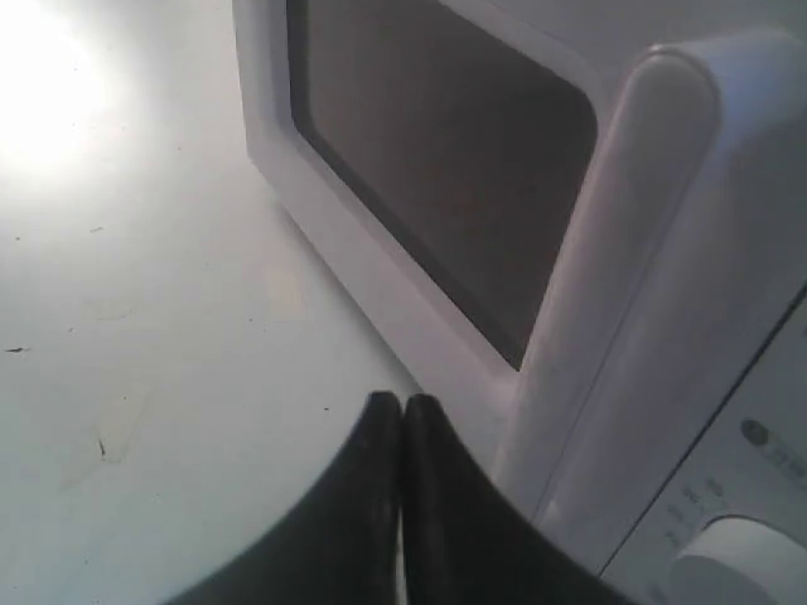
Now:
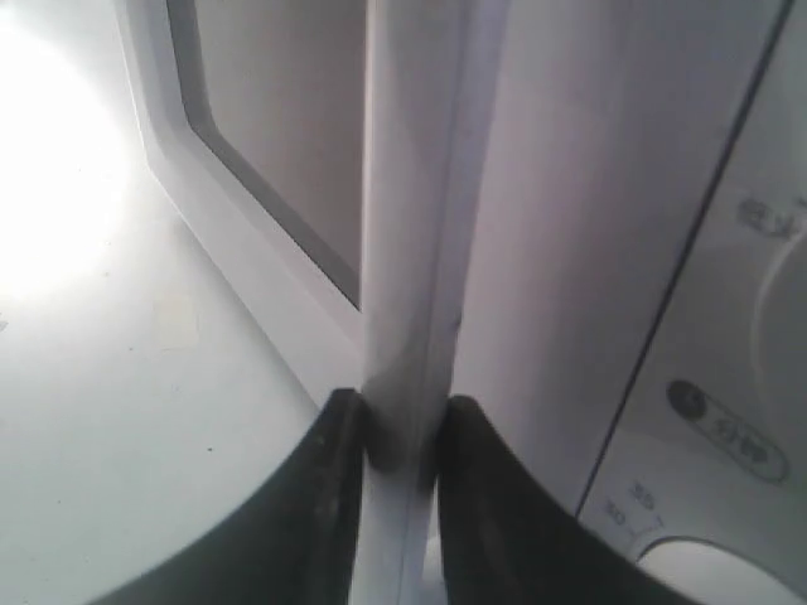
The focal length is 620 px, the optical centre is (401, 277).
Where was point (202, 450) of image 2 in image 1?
[318, 401]
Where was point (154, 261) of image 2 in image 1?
[250, 236]
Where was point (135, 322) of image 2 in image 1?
[245, 291]
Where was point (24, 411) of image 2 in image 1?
[172, 366]
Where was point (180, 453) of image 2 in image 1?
[302, 402]
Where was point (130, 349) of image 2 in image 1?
[246, 316]
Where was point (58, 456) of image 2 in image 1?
[208, 403]
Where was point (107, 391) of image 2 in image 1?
[235, 351]
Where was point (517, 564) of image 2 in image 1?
on the gripper
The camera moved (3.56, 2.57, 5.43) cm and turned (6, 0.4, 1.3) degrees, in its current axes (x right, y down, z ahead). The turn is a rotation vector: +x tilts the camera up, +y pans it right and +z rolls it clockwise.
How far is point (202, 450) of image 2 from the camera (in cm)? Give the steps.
Match in image 1: (318, 401)
Lens distortion: small
Corrected for the turn = (318, 401) rotated by (-6, -0.4, -1.3) degrees = (315, 472)
Shift in x = 315 - 202 = 113 px
Pixels from centre = 315 - 401 = -86 px
Depth = (focal length · move right - pixels from centre · move ahead) / shift = (620 · 3.56 - (-86) · 5.43) / 113 = (2207.2 - (-466.98)) / 113 = 2674.18 / 113 = 23.7 cm
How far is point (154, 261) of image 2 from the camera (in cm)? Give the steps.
Match in image 1: (250, 236)
Lens distortion: small
Corrected for the turn = (250, 236) rotated by (-6, -0.4, -1.3) degrees = (245, 304)
Shift in x = 245 - 154 = 91 px
Pixels from centre = 245 - 401 = -156 px
Depth = (focal length · move right - pixels from centre · move ahead) / shift = (620 · 3.56 - (-156) · 5.43) / 91 = (2207.2 - (-847.08)) / 91 = 3054.28 / 91 = 33.6 cm
